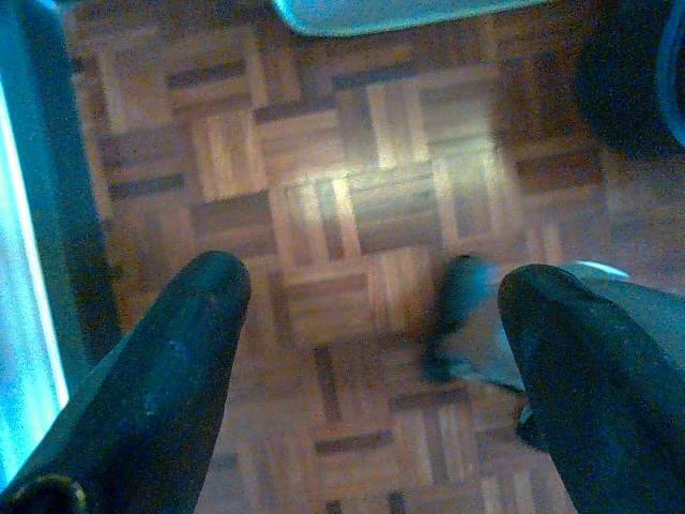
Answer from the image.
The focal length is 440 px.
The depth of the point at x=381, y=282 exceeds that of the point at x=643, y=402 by 581 mm.
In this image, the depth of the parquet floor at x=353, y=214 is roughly 638 mm.
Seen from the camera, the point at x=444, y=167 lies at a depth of 624 mm.
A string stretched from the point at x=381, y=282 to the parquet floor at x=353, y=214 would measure 107 mm.
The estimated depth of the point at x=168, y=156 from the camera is 644 mm.
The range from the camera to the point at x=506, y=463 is 642 mm.
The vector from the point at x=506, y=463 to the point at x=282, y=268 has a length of 443 mm.
